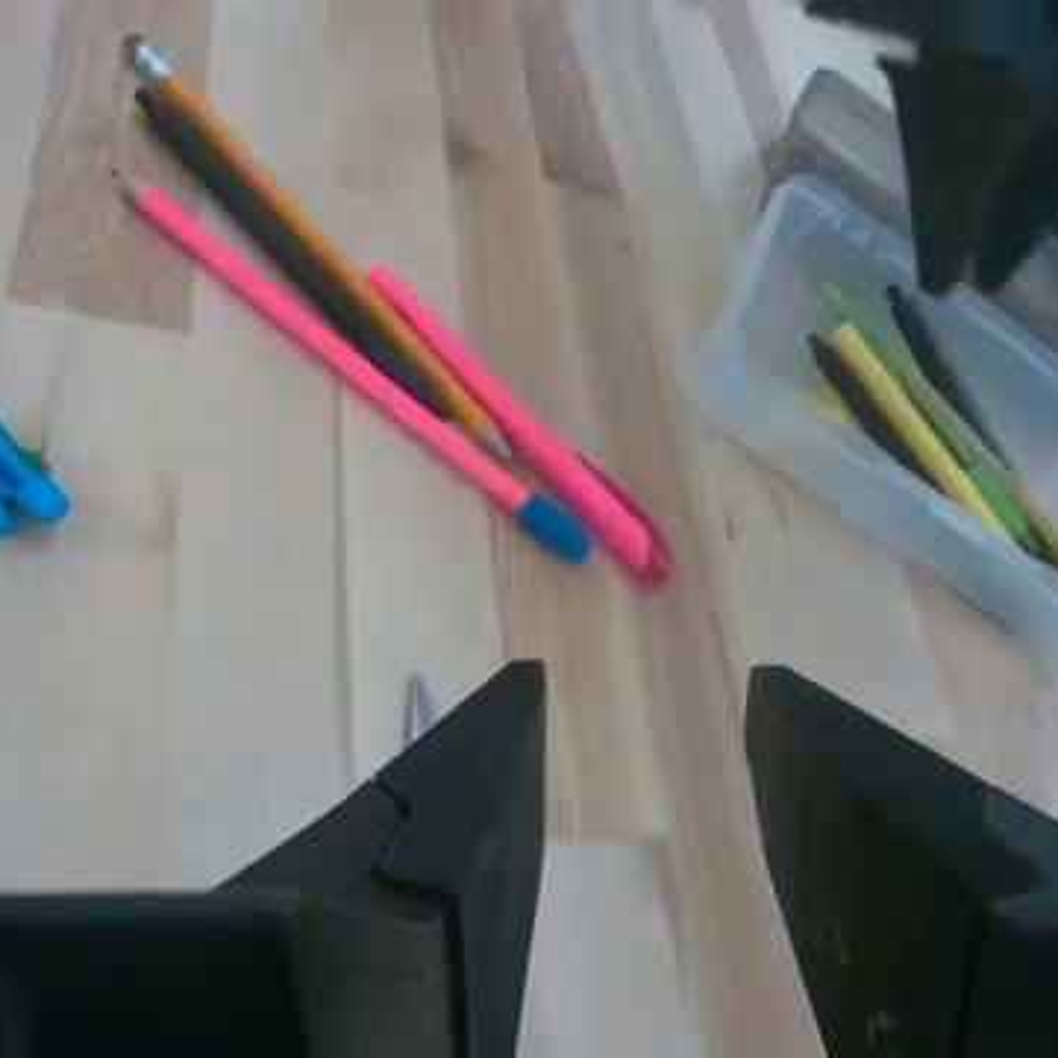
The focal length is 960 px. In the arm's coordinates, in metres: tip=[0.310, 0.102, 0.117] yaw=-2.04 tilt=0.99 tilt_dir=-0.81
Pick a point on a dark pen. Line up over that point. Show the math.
Dark pen: pixel (263, 224)
Going straight down, the gripper lands at: (333, 904)
Error right in the picture ≈ -0.050 m
Error up in the picture ≈ 0.198 m
Picture right, in the arm's axes = (cos(yaw), sin(yaw)) = (cos(-2.04), sin(-2.04)) = (-0.452, -0.892)
Picture up, in the arm's axes = (-sin(yaw), cos(yaw)) = (0.892, -0.452)
Move = error right × picture right + error up × picture up = -0.050 × (-0.452, -0.892) + 0.198 × (0.892, -0.452) = (0.199, -0.045) m
Goal = tip + move = (0.310, 0.102) + (0.199, -0.045) = (0.509, 0.057) m
Distance to move = √(0.199² + (-0.045)²) = 0.204 m
Already lined up (within 0.02 m)? 0.204 ≥ 0.02, so no
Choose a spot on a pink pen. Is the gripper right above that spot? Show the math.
Pink pen: pixel (512, 412)
Going straight down, the gripper lands at: (333, 904)
Error right in the picture ≈ 0.036 m
Error up in the picture ≈ 0.152 m
Picture right, in the arm's axes = (cos(yaw), sin(yaw)) = (cos(-2.04), sin(-2.04)) = (-0.452, -0.892)
Picture up, in the arm's axes = (-sin(yaw), cos(yaw)) = (0.892, -0.452)
Move = error right × picture right + error up × picture up = 0.036 × (-0.452, -0.892) + 0.152 × (0.892, -0.452) = (0.119, -0.101) m
Goal = tip + move = (0.310, 0.102) + (0.119, -0.101) = (0.429, 0.001) m
Distance to move = √(0.119² + (-0.101)²) = 0.156 m
Lined up (within 0.02 m)? 0.156 ≥ 0.02, so no
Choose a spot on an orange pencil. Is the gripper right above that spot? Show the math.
Orange pencil: pixel (221, 148)
Going straight down, the gripper lands at: (333, 904)
Error right in the picture ≈ -0.067 m
Error up in the picture ≈ 0.225 m
Picture right, in the arm's axes = (cos(yaw), sin(yaw)) = (cos(-2.04), sin(-2.04)) = (-0.452, -0.892)
Picture up, in the arm's axes = (-sin(yaw), cos(yaw)) = (0.892, -0.452)
Move = error right × picture right + error up × picture up = -0.067 × (-0.452, -0.892) + 0.225 × (0.892, -0.452) = (0.231, -0.042) m
Goal = tip + move = (0.310, 0.102) + (0.231, -0.042) = (0.541, 0.060) m
Distance to move = √(0.231² + (-0.042)²) = 0.235 m
Lined up (within 0.02 m)? 0.235 ≥ 0.02, so no
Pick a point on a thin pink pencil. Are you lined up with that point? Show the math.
Thin pink pencil: pixel (280, 295)
Going straight down, the gripper lands at: (333, 904)
Error right in the picture ≈ -0.040 m
Error up in the picture ≈ 0.170 m
Picture right, in the arm's axes = (cos(yaw), sin(yaw)) = (cos(-2.04), sin(-2.04)) = (-0.452, -0.892)
Picture up, in the arm's axes = (-sin(yaw), cos(yaw)) = (0.892, -0.452)
Move = error right × picture right + error up × picture up = -0.040 × (-0.452, -0.892) + 0.170 × (0.892, -0.452) = (0.170, -0.041) m
Goal = tip + move = (0.310, 0.102) + (0.170, -0.041) = (0.480, 0.061) m
Distance to move = √(0.170² + (-0.041)²) = 0.175 m
Lined up (within 0.02 m)? 0.175 ≥ 0.02, so no
